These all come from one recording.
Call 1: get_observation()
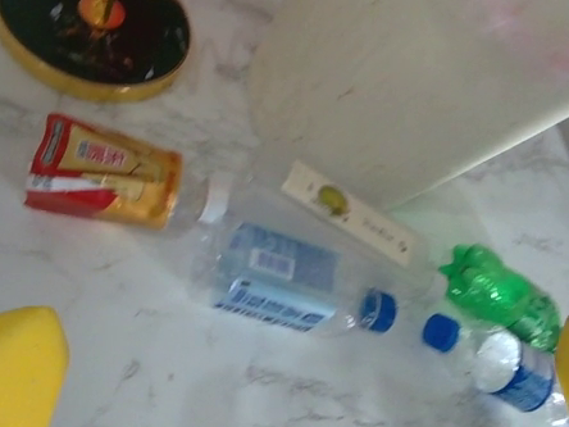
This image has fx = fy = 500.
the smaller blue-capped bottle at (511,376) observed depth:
42.3 centimeters.
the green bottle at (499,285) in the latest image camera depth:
45.4 centimeters.
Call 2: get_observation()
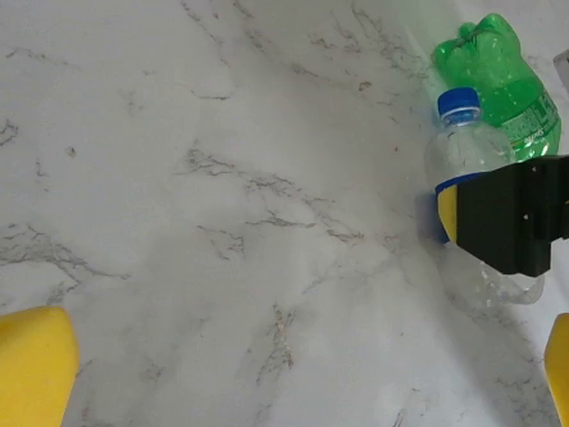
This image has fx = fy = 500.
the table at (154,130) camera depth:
24.7 centimeters.
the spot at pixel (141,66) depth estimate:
24.8 centimeters.
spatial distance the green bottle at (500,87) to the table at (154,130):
25.3 centimeters.
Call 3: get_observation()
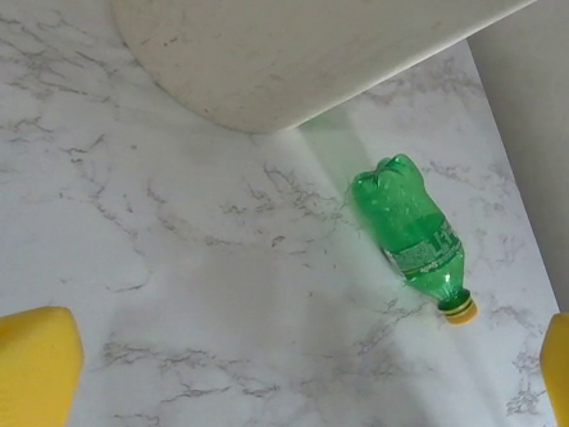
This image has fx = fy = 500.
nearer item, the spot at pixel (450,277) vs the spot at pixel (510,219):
The spot at pixel (450,277).
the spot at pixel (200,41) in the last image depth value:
30.3 centimeters.
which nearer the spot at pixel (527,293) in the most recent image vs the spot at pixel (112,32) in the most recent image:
The spot at pixel (112,32) in the most recent image.
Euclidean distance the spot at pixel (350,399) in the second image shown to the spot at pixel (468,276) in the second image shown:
14.4 centimeters.
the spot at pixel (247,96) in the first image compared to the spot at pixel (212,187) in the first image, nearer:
The spot at pixel (212,187) in the first image.
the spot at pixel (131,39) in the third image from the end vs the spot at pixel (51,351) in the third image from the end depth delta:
31.6 centimeters.
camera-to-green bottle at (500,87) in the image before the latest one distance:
35.6 centimeters.
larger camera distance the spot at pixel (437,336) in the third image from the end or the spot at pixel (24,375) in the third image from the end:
The spot at pixel (437,336) in the third image from the end.
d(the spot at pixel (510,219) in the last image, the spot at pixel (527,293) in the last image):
9.1 centimeters.
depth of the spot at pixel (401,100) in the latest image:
54.9 centimeters.
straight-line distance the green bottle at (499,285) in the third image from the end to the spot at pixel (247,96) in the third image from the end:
28.9 centimeters.
